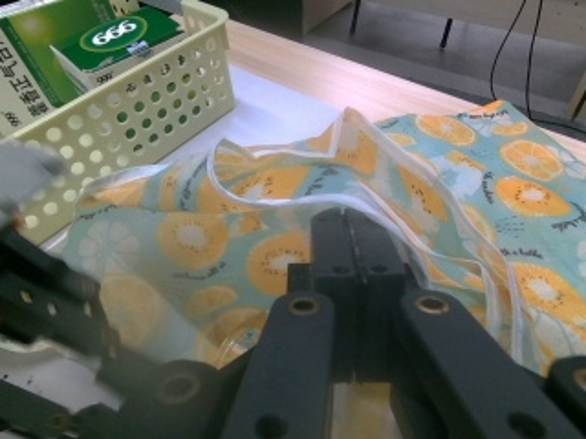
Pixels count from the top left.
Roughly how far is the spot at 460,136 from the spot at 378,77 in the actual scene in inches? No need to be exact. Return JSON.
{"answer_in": 5}
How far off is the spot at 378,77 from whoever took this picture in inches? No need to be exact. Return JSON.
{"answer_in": 16}
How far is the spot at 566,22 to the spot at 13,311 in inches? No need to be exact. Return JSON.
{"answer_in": 58}
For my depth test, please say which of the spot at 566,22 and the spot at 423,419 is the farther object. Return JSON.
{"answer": "spot at 566,22"}
